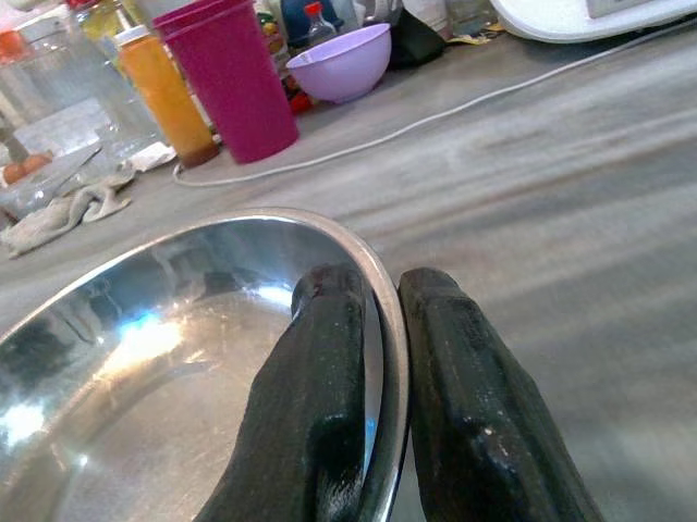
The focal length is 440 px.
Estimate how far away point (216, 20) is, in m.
0.369
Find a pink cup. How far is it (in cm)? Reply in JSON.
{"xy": [214, 40], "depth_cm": 37.6}
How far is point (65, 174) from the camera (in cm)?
56.2
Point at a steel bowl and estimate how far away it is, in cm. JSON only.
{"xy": [126, 375], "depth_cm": 17.0}
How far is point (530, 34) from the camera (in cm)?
36.5
